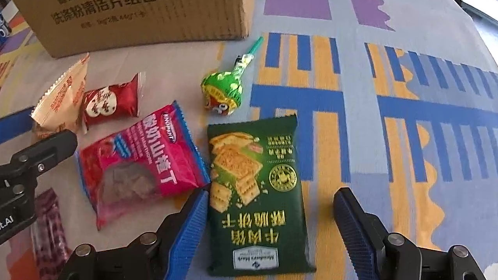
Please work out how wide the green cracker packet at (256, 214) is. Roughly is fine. Approx. 5 cm.
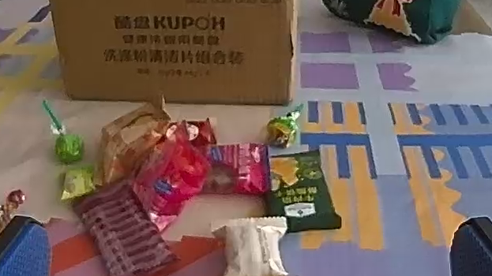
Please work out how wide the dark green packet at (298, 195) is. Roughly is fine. Approx. 5 cm.
